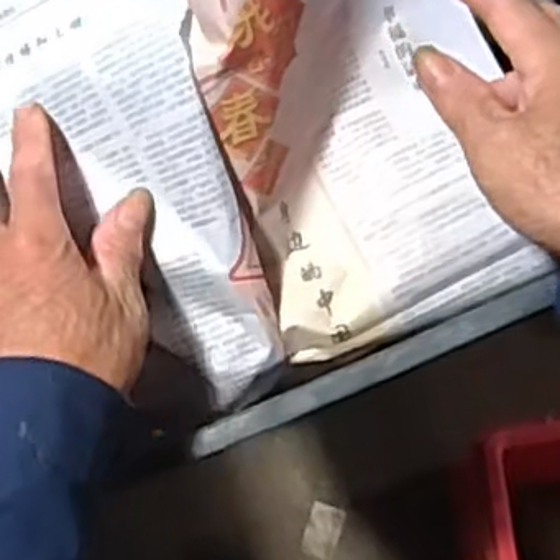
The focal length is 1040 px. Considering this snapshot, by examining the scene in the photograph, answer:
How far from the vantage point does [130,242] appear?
1.570 feet

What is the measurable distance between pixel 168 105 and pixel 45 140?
0.204 ft

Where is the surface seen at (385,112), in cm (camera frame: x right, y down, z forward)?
(5.4, -8.6, 52.6)

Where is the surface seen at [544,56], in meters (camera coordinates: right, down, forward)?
(0.109, -0.092, 0.421)

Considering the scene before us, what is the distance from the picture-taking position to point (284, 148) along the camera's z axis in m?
0.495

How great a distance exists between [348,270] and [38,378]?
0.173 m

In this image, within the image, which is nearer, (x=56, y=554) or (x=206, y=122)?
(x=56, y=554)

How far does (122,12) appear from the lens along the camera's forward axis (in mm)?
466

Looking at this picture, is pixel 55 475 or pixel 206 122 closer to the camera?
pixel 55 475

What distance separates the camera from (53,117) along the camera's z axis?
499mm

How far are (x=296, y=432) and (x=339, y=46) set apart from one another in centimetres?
92.4

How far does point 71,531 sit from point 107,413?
50 mm

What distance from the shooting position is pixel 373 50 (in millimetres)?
529

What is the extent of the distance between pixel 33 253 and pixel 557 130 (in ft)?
0.723

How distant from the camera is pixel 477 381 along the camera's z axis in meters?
1.339

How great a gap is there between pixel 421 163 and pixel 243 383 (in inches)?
5.53

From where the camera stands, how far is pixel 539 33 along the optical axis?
1.404ft

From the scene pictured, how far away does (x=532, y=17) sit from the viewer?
43.6cm

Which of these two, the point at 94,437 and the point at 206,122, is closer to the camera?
the point at 94,437

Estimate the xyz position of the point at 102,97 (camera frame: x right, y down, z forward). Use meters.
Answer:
(-0.084, -0.086, 0.480)

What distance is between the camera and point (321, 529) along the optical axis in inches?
52.83
